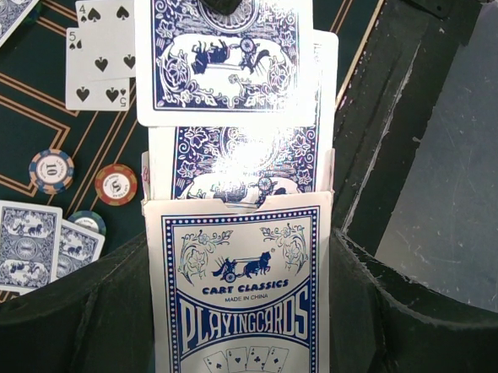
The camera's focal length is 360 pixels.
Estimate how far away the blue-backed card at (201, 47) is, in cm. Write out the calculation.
Actual span ~ 5.9 cm
Opposite edges: (136, 47), (311, 47)
Apparent span = 311 - 136 = 175 px
Depth = focal length * actual span / apparent span = 360 * 5.9 / 175 = 12.1 cm
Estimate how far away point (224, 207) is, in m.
0.120
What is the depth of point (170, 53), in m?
0.116
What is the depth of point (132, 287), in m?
0.100
